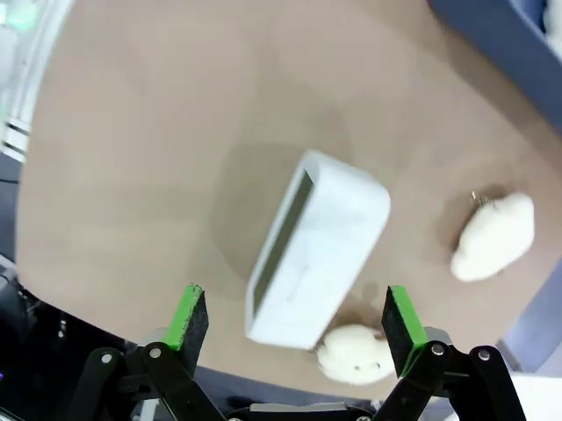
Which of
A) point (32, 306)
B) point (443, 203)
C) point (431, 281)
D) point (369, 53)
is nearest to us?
point (369, 53)

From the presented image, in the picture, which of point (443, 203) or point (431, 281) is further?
point (431, 281)

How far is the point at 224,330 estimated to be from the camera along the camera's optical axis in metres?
0.29

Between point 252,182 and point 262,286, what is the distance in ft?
0.25

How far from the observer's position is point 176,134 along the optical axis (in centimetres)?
21.7

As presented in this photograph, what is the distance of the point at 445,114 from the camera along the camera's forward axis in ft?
0.73

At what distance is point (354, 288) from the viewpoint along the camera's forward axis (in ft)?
0.92

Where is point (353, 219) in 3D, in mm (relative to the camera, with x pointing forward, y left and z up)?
(177, -40, -2)

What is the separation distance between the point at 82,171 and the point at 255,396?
58.01 inches

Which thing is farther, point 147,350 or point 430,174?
point 430,174

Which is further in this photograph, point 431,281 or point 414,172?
point 431,281

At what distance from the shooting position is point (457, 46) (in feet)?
0.66

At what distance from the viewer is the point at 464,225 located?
26.3 centimetres

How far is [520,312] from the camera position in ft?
1.08

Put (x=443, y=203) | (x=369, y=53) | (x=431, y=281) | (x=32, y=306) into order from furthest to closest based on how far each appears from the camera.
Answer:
(x=32, y=306), (x=431, y=281), (x=443, y=203), (x=369, y=53)

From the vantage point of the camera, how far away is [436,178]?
9.58 inches

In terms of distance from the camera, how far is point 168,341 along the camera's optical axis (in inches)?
3.92

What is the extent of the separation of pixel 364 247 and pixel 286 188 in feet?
0.27

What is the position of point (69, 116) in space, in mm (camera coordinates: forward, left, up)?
(203, 166, 79)

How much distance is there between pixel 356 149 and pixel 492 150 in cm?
13.2

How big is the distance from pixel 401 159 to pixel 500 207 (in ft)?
0.33

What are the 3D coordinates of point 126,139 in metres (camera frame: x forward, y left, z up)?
(0.215, 0.116, 0.058)

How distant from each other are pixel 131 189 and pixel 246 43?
0.14 m
